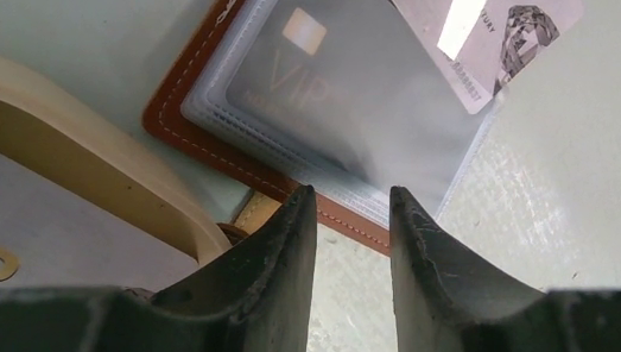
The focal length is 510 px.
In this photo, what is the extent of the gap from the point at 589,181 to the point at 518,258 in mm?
52

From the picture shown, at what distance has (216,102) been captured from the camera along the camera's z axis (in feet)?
0.424

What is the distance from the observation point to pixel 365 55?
141 mm

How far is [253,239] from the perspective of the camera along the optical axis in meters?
0.104

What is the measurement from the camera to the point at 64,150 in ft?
0.363

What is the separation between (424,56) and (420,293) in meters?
0.094

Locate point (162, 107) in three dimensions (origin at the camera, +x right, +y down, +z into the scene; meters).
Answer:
(-0.037, -0.018, 0.132)

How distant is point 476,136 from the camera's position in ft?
0.564

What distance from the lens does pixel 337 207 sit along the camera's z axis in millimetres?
155

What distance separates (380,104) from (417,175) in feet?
0.096

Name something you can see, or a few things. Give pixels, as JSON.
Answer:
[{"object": "cream tray", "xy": [88, 159]}]

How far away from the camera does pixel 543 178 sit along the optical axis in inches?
8.49

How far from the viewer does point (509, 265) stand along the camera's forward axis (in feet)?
0.736

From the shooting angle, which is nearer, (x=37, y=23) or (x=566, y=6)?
(x=37, y=23)

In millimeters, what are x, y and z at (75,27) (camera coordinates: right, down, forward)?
(-54, -35, 121)

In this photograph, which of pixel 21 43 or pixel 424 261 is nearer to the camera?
pixel 424 261

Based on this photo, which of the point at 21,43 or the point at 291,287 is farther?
the point at 21,43
